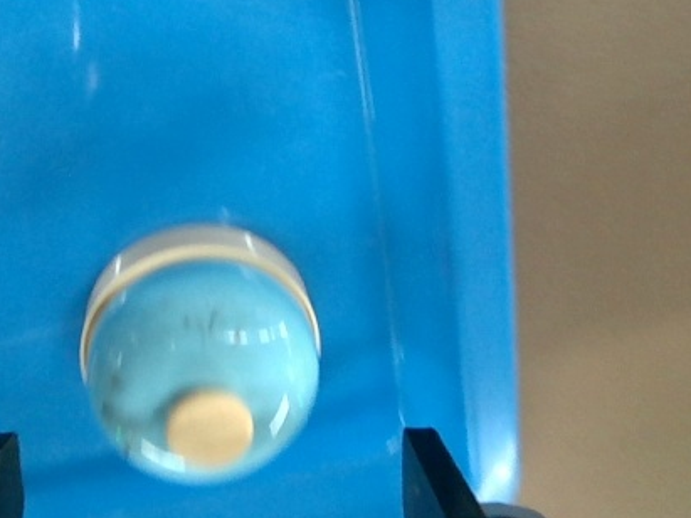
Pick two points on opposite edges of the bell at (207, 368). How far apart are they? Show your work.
Actual size ≈ 6.3 cm
Edges: (157, 232), (245, 472)
Size in the image = sqrt((245 - 157)^2 + (472 - 232)^2) = 256 px
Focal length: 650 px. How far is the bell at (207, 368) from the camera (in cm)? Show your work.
Distance = focal length * actual size / size in the image = 650 * 6.3 / 256 = 16.0 cm
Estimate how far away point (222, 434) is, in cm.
14.7
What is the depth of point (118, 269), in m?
0.17
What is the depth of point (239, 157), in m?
0.17
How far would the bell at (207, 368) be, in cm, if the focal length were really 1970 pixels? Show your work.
Distance = focal length * actual size / size in the image = 1970 * 6.3 / 256 = 48.5 cm
